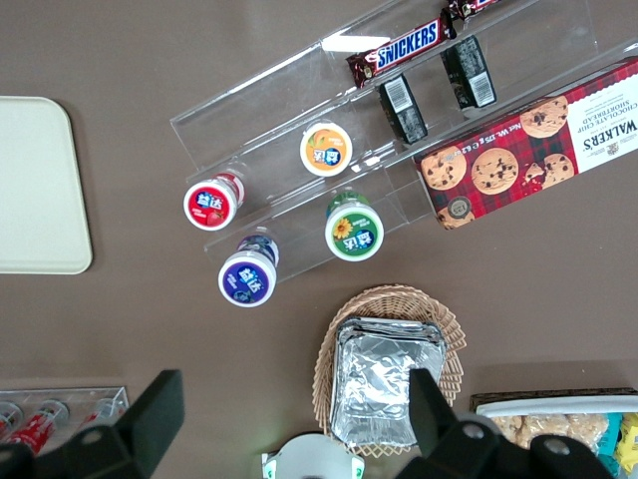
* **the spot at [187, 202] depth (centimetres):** 40.7
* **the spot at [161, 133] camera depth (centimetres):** 55.3
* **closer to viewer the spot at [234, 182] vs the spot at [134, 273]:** spot at [234, 182]
